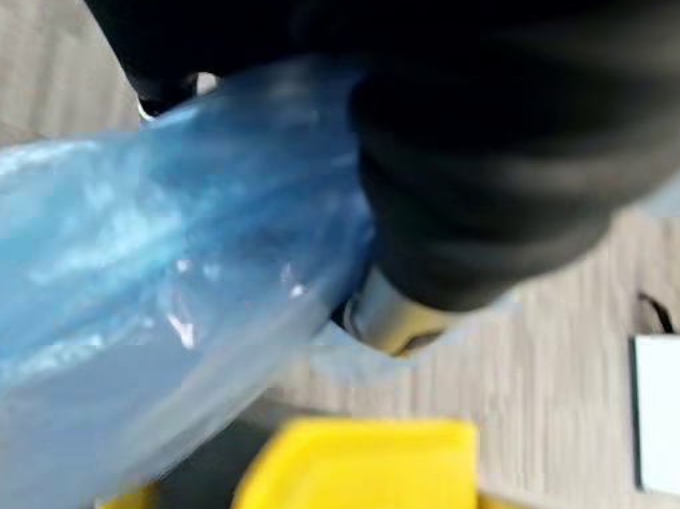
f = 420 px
Question: Between the spot at pixel [36, 308] and the spot at pixel [271, 449], which is nearer the lens?
Answer: Comparing the spot at pixel [271, 449] and the spot at pixel [36, 308], the smaller distance from the camera belongs to the spot at pixel [36, 308].

Question: Nearer to camera: the spot at pixel [116, 169], or the spot at pixel [4, 447]?
Answer: Between the spot at pixel [116, 169] and the spot at pixel [4, 447], the one more in the foreground is the spot at pixel [4, 447].

Question: From where this photo was taken, how far away is the spot at pixel [424, 331]?
Answer: In this image, the depth of the spot at pixel [424, 331] is roughly 9.3 cm.

Question: Please report the distance between the lens and the spot at pixel [187, 76].
Answer: Looking through the camera, the spot at pixel [187, 76] is about 8.6 cm away.

Question: For the log: distance between the spot at pixel [4, 447] and the spot at pixel [187, 76]?
Answer: In the real scene, the spot at pixel [4, 447] and the spot at pixel [187, 76] are separated by 7.9 cm, point to point.

Question: please estimate depth for the spot at pixel [183, 165]
Answer: Judging by eye, the spot at pixel [183, 165] is 9.5 cm from the camera.

Question: Find the distance between the spot at pixel [424, 331] and the spot at pixel [271, 449].
Answer: The straight-line distance between the spot at pixel [424, 331] and the spot at pixel [271, 449] is 30.4 cm.

